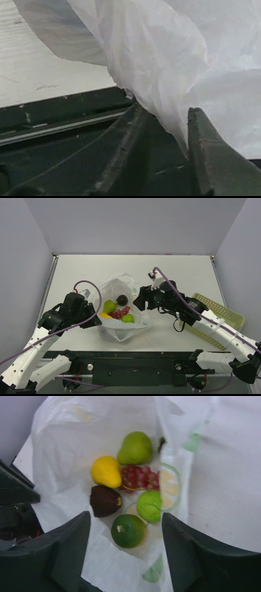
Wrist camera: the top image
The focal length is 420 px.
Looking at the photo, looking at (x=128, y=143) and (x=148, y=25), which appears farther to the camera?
(x=148, y=25)

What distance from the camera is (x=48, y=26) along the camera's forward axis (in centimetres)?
30.8

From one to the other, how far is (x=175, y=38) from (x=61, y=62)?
0.189 m

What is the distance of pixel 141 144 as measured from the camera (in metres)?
0.113

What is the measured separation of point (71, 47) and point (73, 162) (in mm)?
233

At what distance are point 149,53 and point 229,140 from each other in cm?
4.9

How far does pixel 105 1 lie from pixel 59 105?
21.0 cm

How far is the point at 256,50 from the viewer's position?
0.172 meters

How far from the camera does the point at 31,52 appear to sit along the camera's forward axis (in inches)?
12.43

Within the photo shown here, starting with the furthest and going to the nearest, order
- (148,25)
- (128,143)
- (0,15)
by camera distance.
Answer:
(0,15)
(148,25)
(128,143)

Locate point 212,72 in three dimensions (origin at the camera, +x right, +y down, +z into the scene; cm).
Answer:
(3.2, -1.0, 15.9)

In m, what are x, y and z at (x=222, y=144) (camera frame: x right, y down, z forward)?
(0.023, 0.012, 0.102)

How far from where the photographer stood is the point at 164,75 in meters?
0.149

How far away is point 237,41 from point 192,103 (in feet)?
0.116

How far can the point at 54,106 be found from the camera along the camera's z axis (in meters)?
0.344

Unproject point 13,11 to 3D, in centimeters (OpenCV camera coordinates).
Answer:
(-8.0, -6.0, 29.8)

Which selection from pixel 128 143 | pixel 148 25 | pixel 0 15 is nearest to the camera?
pixel 128 143

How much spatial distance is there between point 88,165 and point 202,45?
0.082 m

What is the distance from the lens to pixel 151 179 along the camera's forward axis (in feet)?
1.341

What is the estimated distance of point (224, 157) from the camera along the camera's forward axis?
94mm

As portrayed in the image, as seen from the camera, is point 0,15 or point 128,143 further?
point 0,15

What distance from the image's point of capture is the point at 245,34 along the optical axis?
0.170m

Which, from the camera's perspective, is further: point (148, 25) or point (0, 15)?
point (0, 15)
